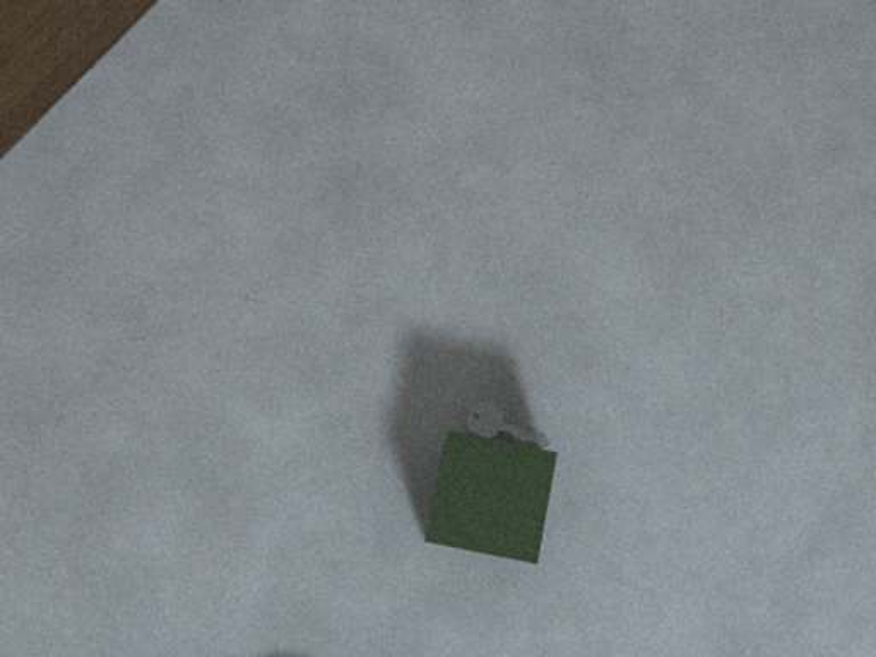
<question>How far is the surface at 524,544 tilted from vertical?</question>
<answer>90 deg</answer>
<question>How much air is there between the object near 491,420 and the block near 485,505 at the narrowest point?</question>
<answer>5mm</answer>
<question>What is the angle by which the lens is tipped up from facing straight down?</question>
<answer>10 deg</answer>
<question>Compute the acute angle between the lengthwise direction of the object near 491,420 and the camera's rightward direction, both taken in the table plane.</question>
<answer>22 deg</answer>
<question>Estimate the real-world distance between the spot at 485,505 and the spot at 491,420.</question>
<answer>78mm</answer>
